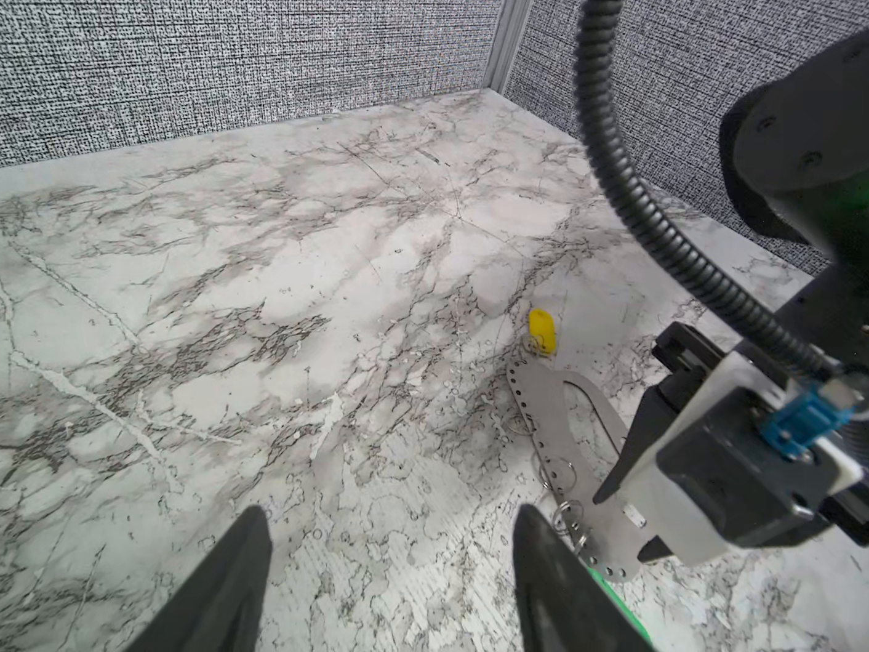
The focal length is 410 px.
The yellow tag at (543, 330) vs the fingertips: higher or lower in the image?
higher
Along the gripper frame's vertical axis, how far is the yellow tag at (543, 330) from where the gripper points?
10.3 cm down
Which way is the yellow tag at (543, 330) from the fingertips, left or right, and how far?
14.1 cm right
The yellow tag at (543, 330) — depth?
36.4 cm
